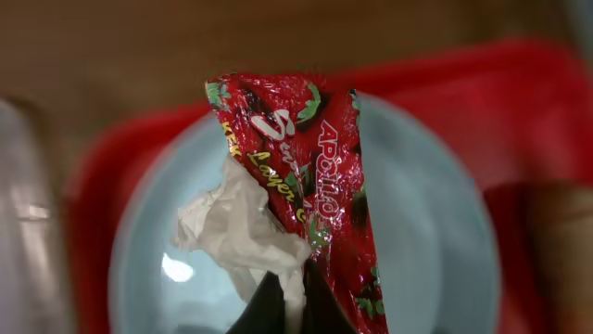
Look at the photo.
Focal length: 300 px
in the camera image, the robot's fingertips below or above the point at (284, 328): Above.
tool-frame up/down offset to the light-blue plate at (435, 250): Down: 43 millimetres.
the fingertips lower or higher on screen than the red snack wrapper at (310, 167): Lower.
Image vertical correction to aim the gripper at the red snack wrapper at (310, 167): Up.
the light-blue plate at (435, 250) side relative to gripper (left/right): Right.
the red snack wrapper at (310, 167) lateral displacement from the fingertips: Right: 5 millimetres.
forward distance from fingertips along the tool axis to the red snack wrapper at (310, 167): 14 millimetres.
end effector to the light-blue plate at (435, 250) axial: 60 millimetres.
